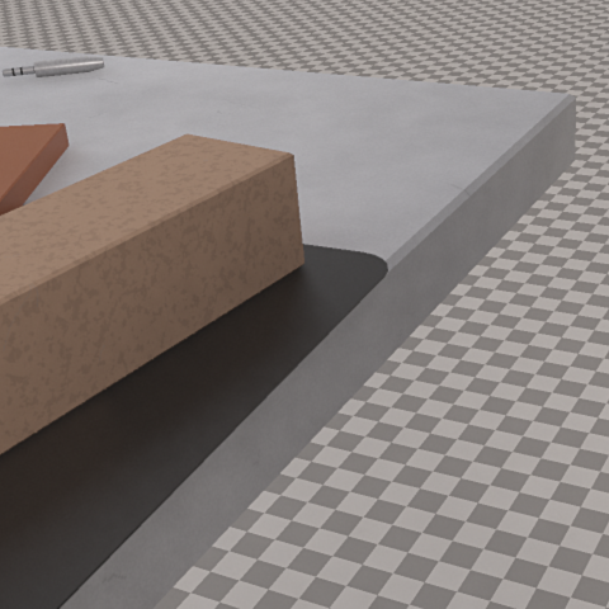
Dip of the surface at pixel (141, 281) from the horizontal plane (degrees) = 90
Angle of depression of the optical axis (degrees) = 27
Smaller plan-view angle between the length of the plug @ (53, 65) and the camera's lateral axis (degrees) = 7
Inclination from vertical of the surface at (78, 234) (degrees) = 90
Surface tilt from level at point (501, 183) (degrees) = 90
